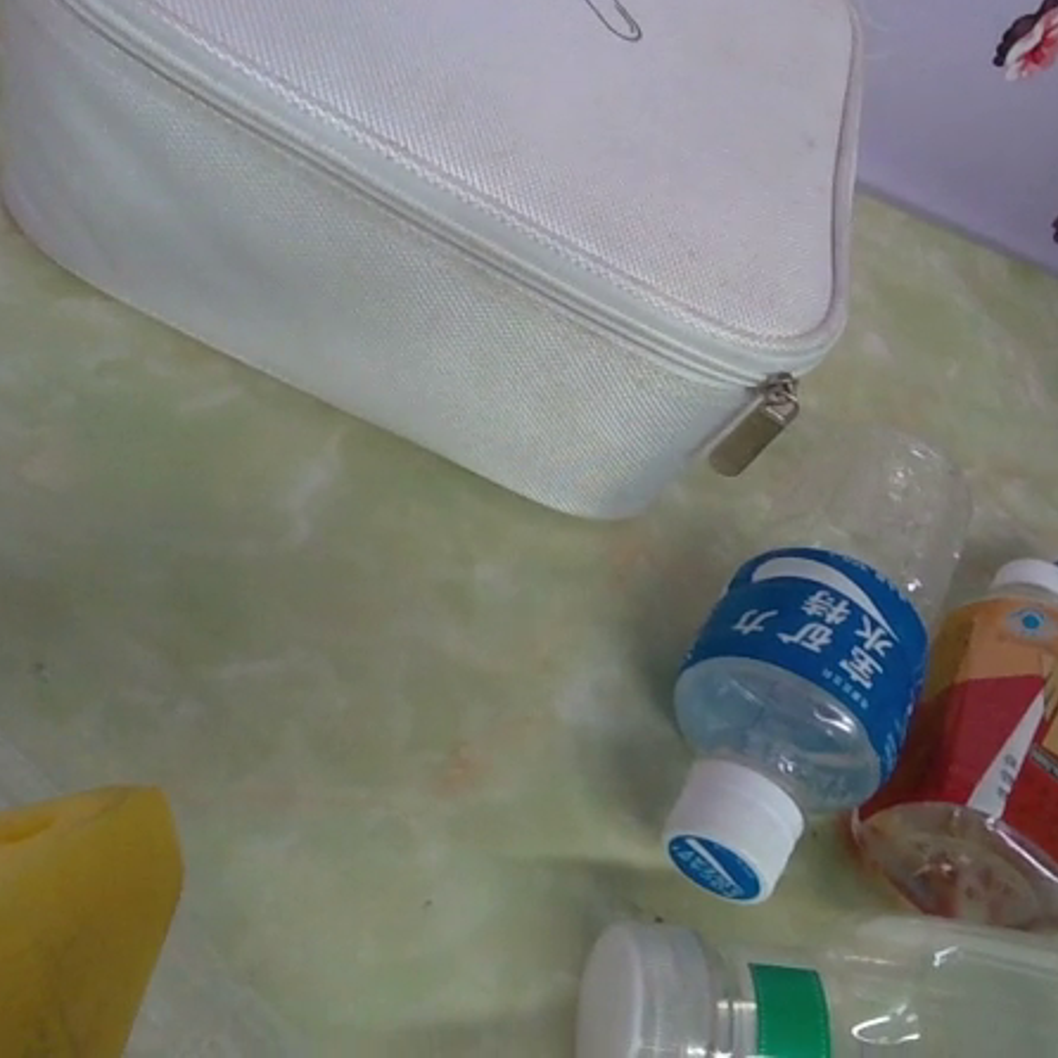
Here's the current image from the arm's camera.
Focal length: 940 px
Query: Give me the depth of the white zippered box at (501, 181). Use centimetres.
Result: 22 cm
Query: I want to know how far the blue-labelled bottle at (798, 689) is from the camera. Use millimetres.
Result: 235 mm
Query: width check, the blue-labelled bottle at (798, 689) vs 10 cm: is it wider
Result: No
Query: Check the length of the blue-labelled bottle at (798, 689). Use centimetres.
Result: 9 cm
